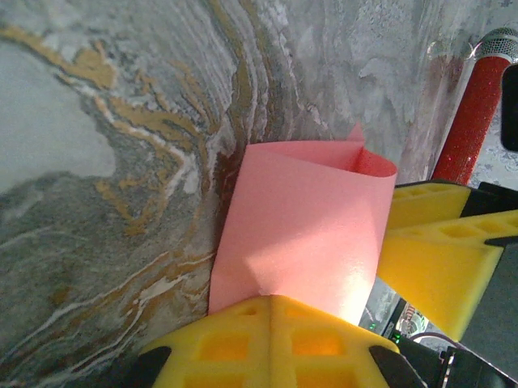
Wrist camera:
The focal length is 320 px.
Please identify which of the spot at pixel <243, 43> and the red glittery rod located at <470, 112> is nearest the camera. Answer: the spot at pixel <243, 43>
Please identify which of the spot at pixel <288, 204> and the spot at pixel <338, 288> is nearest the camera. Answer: the spot at pixel <288, 204>
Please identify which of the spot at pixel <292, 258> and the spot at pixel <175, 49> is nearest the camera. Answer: the spot at pixel <175, 49>
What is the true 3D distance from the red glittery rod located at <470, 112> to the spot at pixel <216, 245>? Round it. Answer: roughly 41 cm
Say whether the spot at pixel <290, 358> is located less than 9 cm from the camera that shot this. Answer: yes
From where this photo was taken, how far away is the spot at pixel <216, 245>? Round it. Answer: roughly 7 cm
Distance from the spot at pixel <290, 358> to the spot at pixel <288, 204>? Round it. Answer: roughly 4 cm
